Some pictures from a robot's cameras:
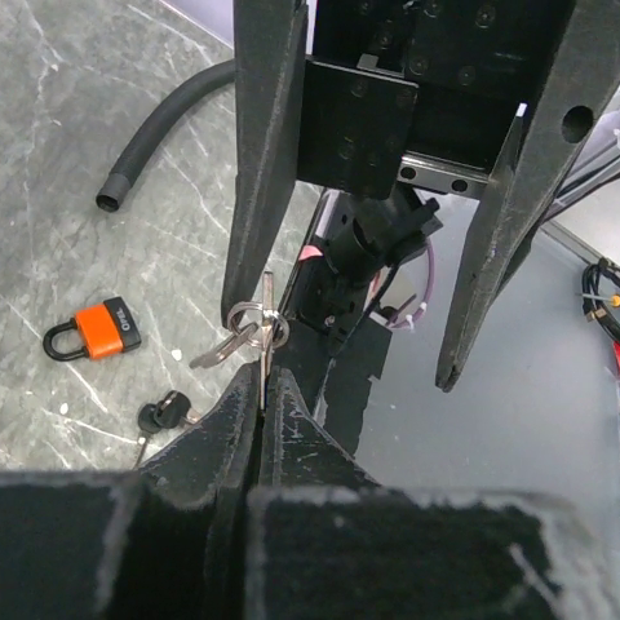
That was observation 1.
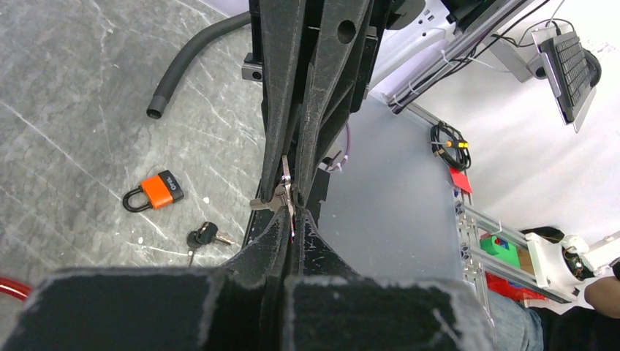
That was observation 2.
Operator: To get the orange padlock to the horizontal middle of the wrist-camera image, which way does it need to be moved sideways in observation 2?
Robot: Right.
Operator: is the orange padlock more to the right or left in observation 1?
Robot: Left.
